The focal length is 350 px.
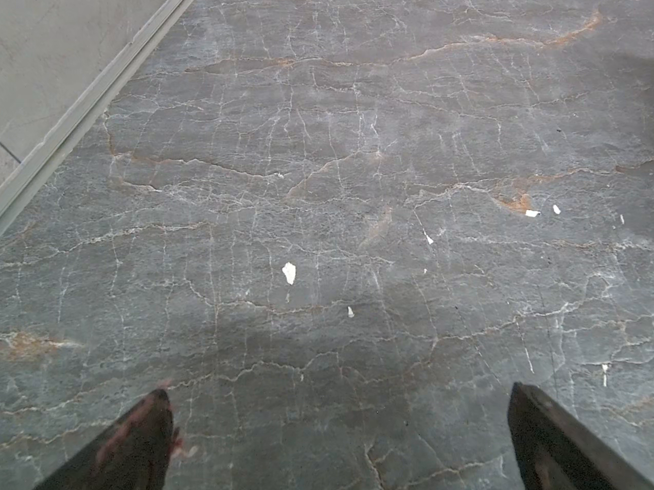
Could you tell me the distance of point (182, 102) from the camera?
0.747 ft

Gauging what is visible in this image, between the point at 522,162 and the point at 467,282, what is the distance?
0.273 ft

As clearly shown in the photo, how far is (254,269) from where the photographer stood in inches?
6.64

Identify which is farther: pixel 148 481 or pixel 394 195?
pixel 394 195

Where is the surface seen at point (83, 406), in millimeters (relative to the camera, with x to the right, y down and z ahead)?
(-95, 58, 145)

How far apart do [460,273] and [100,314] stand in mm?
166

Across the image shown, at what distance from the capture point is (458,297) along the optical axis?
0.16 m

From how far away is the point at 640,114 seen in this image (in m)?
0.21

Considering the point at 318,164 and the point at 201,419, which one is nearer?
the point at 201,419

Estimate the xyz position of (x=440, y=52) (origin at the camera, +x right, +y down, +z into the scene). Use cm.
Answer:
(8.4, -13.4, 24.3)

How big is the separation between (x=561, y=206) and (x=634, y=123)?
9.0 cm

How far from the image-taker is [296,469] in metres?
0.13

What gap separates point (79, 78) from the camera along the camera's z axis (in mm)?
294

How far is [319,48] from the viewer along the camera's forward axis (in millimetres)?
250

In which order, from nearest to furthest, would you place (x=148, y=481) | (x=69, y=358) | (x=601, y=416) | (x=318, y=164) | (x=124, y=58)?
1. (x=148, y=481)
2. (x=601, y=416)
3. (x=69, y=358)
4. (x=318, y=164)
5. (x=124, y=58)

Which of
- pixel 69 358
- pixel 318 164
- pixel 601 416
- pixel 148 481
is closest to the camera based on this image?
pixel 148 481

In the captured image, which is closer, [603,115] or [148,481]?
[148,481]

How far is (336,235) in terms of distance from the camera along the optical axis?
0.17 metres

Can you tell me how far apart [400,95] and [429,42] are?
0.06m

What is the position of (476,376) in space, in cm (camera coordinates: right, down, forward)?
(6.2, 5.0, 14.2)

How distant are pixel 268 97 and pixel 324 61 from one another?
0.05m

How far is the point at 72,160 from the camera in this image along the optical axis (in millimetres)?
207

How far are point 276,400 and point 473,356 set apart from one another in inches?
3.25
